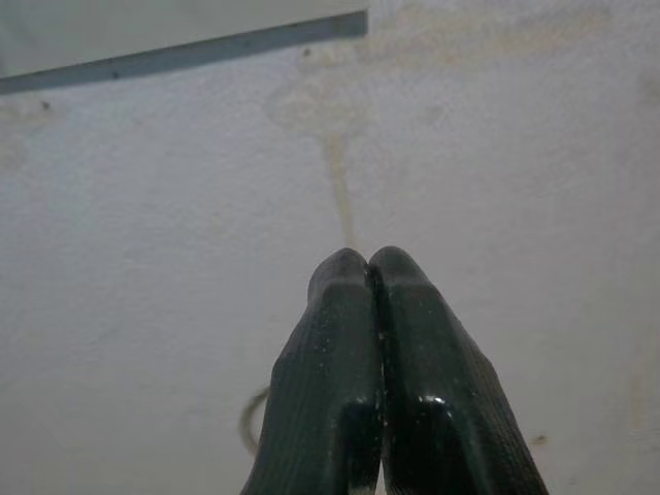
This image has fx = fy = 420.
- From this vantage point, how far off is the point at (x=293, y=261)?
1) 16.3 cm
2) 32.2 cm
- 2) 32.2 cm
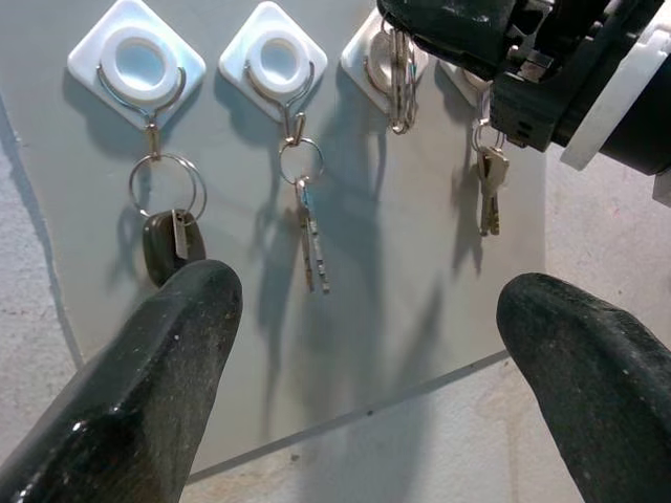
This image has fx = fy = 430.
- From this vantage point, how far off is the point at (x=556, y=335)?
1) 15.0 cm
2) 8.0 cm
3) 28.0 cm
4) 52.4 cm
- 2) 8.0 cm
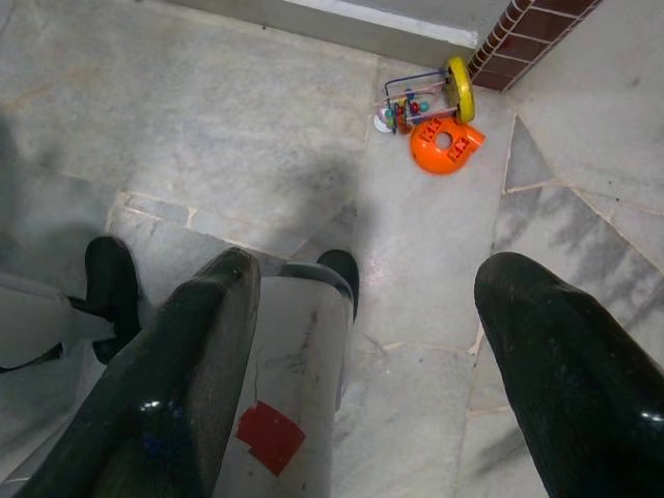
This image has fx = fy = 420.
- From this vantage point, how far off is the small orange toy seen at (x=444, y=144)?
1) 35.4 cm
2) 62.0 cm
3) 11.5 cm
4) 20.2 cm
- 2) 62.0 cm
